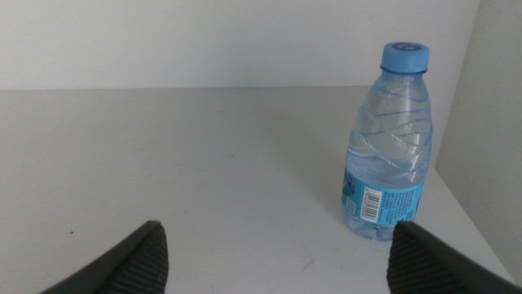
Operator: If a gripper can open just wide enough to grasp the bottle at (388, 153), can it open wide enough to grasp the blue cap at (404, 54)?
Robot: yes
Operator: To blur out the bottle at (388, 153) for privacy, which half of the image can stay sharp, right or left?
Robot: left
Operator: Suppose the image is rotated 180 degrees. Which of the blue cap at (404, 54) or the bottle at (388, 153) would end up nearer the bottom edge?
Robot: the blue cap
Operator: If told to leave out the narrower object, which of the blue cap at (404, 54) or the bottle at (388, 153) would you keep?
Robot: the bottle
